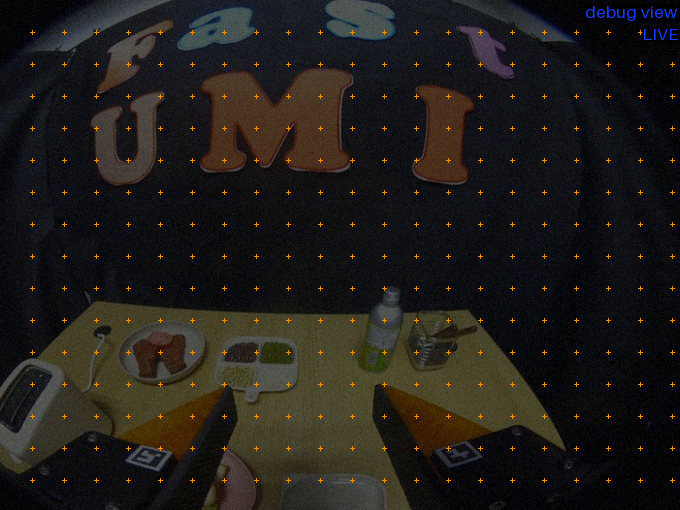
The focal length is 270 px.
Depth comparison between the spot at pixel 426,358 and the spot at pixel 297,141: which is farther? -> the spot at pixel 297,141
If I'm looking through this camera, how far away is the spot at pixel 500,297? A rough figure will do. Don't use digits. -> seventy-five centimetres
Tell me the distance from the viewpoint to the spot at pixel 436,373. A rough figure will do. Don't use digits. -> forty-seven centimetres
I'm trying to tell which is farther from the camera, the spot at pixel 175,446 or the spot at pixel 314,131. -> the spot at pixel 314,131
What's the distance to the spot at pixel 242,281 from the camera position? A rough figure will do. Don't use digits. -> seventy-three centimetres
